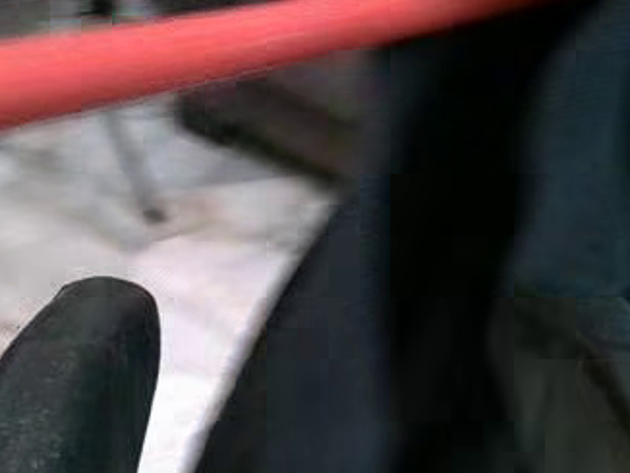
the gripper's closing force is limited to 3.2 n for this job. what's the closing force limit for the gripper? 3.2 n
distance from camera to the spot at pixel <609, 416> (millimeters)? 69 mm
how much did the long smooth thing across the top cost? i can't tell its price from a photo.
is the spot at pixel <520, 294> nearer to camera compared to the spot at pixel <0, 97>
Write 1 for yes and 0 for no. 0
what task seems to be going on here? it's not clear from this blurry close-up, though the gripper seems to be moving near some dark material.
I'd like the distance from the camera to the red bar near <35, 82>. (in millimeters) 78 mm
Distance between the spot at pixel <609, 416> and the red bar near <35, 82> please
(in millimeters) 64 mm
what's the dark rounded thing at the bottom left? it looks like the tip of one of the gripper's fingers.
